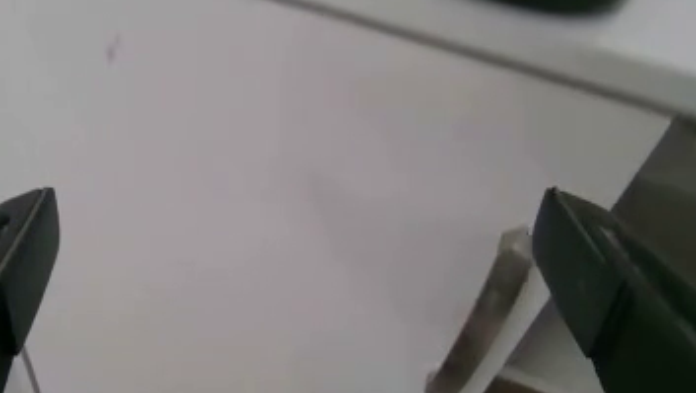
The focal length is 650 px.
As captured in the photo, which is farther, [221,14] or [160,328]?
[160,328]

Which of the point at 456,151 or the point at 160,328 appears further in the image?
the point at 160,328

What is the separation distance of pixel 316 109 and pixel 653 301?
155mm

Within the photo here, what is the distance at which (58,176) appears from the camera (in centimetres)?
29.4

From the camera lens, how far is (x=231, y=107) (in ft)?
0.799

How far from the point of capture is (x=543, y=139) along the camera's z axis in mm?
221

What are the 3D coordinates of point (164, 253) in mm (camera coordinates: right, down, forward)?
(-91, 28, 312)

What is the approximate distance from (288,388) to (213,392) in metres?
0.057

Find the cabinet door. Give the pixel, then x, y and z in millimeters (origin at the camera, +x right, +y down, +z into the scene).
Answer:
(221,283), at (-63, 43, 315)

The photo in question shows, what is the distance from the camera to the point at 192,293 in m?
0.327

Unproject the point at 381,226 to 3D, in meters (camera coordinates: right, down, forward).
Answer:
(0.012, 0.012, 0.263)

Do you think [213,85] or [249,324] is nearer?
[213,85]

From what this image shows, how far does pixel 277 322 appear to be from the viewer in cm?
32.4

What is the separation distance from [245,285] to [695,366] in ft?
0.797

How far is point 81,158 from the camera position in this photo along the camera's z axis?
11.09 inches

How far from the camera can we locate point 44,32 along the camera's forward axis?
242mm

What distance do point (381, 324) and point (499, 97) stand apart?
129mm

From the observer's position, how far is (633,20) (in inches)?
8.18
